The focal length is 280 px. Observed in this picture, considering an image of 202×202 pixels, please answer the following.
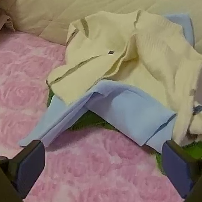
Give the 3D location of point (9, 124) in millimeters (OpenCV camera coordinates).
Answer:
(-247, 66, 723)

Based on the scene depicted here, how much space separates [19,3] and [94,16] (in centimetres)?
32.1

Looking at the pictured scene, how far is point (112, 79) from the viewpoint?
650mm

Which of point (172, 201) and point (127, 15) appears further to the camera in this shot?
point (127, 15)

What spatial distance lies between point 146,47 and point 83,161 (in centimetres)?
30.8

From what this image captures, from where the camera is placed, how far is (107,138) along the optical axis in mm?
683

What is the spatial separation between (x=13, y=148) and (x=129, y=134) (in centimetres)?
29.2

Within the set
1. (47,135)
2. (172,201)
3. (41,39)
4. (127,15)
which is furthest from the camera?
(41,39)

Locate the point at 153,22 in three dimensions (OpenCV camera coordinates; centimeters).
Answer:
(14.3, -21.5, 73.2)

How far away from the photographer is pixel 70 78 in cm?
69.6

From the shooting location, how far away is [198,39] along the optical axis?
0.723m

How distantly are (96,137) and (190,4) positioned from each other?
0.444 meters

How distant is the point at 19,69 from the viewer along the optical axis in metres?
0.872

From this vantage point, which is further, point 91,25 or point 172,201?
point 91,25

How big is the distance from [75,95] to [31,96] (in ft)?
0.666

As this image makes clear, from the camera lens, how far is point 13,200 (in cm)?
7.5

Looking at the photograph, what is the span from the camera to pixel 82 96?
2.015 feet

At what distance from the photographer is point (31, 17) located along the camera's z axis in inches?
37.68

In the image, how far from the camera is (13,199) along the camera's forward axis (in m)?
0.075

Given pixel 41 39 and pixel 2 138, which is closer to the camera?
pixel 2 138

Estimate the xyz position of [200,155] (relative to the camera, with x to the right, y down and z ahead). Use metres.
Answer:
(0.229, 0.128, 0.605)

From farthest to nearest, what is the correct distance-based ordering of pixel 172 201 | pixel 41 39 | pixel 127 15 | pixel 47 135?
1. pixel 41 39
2. pixel 127 15
3. pixel 47 135
4. pixel 172 201

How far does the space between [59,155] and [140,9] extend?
1.523 ft
